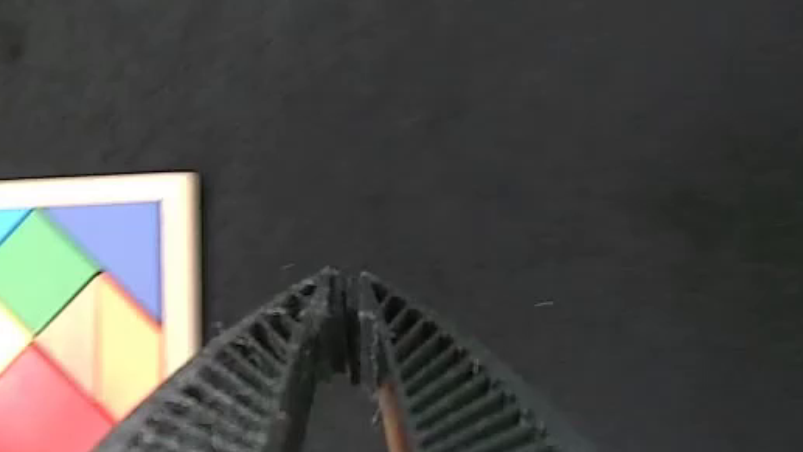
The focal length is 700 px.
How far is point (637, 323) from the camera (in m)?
0.28
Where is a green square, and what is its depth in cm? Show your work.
Location: (36, 271)
Endpoints: (3, 303), (67, 239)
Size in the image = sqrt((67 - 3)^2 + (303 - 239)^2) = 91 px
Actual size ≈ 3.5 cm
Depth = focal length * actual size / size in the image = 700 * 3.5 / 91 = 26.9 cm
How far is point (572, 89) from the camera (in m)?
0.28
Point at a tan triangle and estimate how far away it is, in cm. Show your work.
Location: (67, 337)
Endpoints: (41, 331), (95, 333)
Size in the image = sqrt((95 - 41)^2 + (333 - 331)^2) = 54 px
Actual size ≈ 2.1 cm
Depth = focal length * actual size / size in the image = 700 * 2.1 / 54 = 27.2 cm
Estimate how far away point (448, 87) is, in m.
0.28
